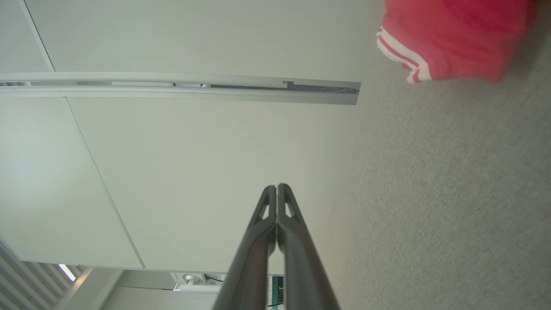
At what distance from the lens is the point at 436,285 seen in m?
0.170

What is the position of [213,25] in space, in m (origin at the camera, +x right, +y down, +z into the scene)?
(-0.175, -0.416, 0.596)

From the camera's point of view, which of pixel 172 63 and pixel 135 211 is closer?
pixel 172 63

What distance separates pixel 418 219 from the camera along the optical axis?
193 mm

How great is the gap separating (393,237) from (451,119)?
13.3 cm

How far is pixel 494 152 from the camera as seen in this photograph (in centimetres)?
12.7

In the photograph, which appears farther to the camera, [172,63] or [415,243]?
[172,63]

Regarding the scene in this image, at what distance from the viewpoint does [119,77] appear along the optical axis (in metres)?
0.676

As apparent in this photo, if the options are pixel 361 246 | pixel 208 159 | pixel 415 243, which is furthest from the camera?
pixel 208 159

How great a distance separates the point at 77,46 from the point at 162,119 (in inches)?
12.67

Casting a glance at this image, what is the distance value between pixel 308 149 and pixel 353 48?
33.9 centimetres

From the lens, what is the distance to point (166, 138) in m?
0.776

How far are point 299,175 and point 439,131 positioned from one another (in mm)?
662

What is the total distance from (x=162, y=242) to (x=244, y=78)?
34.11 inches

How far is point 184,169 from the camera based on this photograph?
0.834m

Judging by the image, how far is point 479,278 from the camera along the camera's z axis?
135 mm

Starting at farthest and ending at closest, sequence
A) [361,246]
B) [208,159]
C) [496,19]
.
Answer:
[208,159]
[361,246]
[496,19]

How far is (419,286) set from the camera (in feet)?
0.618

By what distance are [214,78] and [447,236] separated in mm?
697

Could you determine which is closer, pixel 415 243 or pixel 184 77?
pixel 415 243

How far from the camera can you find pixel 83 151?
0.799m

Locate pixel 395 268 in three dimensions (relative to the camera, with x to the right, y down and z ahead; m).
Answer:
(0.128, 0.102, 0.223)

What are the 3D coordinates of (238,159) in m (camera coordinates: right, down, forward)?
(-0.140, -0.045, 0.806)
